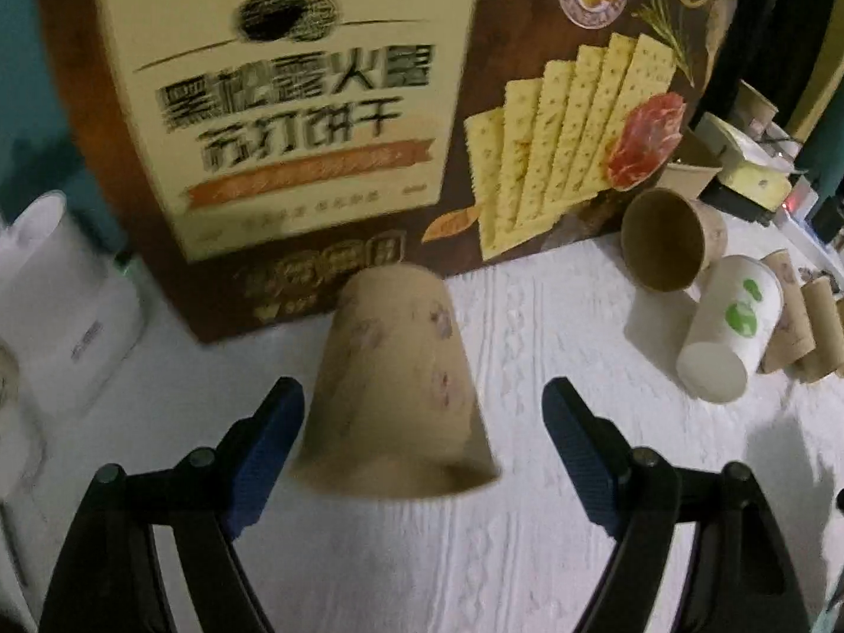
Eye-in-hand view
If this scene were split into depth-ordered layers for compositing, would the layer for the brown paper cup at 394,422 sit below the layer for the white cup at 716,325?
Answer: no
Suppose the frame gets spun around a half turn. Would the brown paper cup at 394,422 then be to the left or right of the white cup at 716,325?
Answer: right
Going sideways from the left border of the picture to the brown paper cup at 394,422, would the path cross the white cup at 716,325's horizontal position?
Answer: no
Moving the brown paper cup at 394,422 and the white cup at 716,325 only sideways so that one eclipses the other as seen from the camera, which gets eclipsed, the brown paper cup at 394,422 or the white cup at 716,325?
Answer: the white cup
